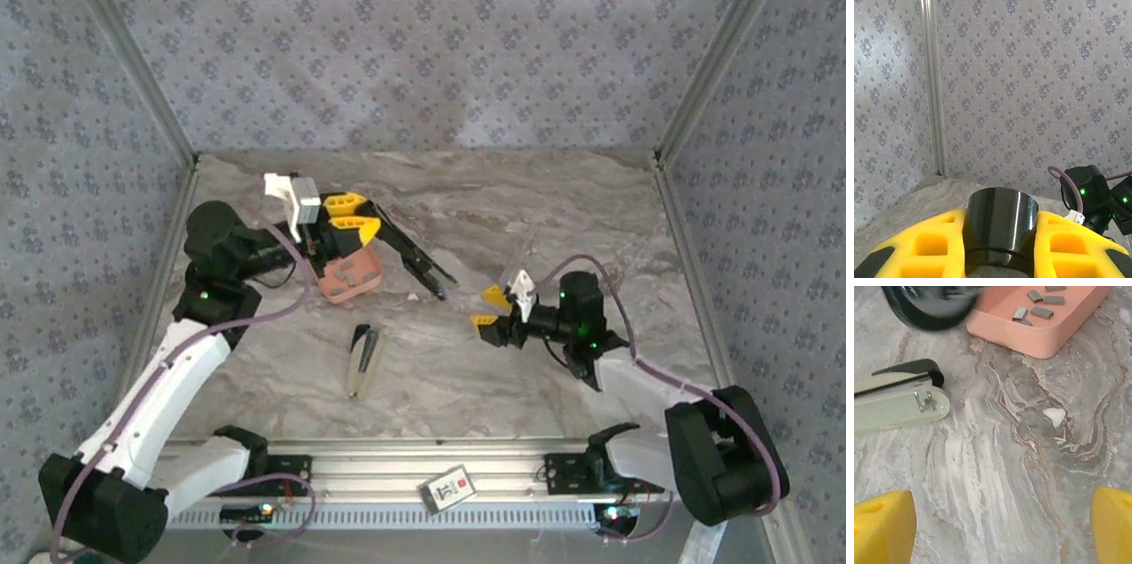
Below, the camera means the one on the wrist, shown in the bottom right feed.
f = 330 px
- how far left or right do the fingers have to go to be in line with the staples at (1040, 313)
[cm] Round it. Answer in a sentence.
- The horizontal offset in the image from the tool tip to the staples at (1040, 313) is 5 cm right.
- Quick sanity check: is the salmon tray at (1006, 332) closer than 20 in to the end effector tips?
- yes
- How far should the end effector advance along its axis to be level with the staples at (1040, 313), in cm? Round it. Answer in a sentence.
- Depth-wise, along the approach, the staples at (1040, 313) lies in front of the fingers by 32 cm.
